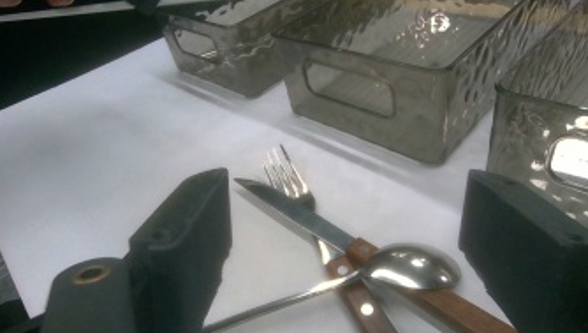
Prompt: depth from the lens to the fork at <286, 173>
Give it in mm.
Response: 291 millimetres

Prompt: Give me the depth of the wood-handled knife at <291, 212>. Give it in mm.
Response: 250 millimetres

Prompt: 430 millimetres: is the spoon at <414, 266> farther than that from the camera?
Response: no

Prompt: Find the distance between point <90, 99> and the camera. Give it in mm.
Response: 462 millimetres

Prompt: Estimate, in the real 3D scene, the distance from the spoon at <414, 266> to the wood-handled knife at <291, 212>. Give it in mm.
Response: 87 millimetres

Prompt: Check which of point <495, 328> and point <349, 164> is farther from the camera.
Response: point <349, 164>

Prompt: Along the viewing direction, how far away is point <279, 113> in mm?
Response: 360 millimetres

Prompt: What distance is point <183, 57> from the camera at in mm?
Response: 444 millimetres

